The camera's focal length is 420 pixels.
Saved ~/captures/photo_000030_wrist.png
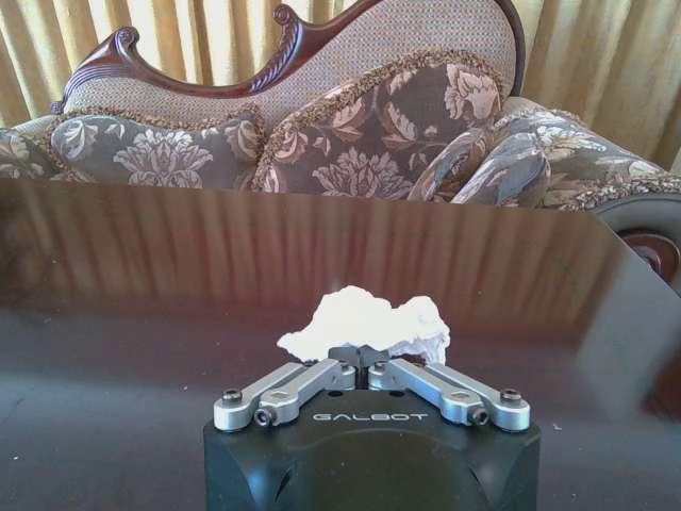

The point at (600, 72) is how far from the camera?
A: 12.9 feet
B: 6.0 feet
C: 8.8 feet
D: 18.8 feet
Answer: B
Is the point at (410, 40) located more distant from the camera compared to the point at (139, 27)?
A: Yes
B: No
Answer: B
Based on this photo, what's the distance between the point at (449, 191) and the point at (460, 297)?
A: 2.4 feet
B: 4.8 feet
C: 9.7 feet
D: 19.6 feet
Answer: A
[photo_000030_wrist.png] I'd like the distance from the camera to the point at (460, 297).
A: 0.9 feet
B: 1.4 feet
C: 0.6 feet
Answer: A
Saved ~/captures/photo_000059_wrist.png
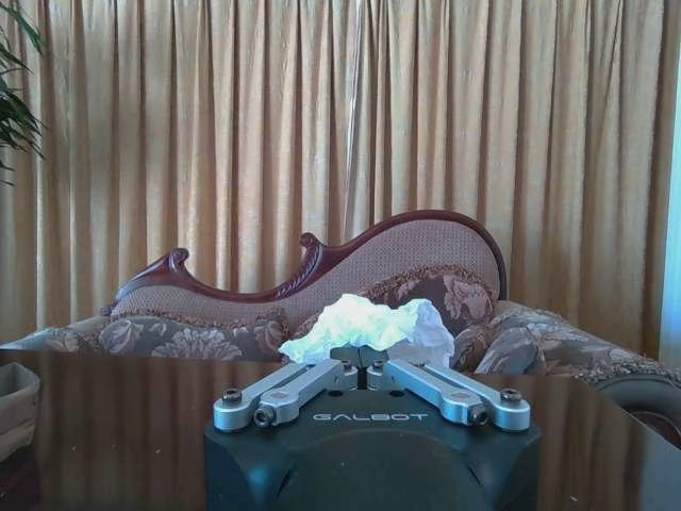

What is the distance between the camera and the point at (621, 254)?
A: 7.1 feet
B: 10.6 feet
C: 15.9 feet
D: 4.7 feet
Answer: A
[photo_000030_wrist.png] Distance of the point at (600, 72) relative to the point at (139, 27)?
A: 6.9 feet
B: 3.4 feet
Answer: A
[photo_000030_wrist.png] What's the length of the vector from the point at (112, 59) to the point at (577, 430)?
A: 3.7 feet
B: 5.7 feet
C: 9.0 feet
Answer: B
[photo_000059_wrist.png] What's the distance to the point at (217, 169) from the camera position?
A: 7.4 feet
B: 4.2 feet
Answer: A
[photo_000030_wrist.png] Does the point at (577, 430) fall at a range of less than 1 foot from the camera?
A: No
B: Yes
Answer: B
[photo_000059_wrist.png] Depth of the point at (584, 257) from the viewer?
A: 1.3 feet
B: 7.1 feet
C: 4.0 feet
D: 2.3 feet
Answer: B
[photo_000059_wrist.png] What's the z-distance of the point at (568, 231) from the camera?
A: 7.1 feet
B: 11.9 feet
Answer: A
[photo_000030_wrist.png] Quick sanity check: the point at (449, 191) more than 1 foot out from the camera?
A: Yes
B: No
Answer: A
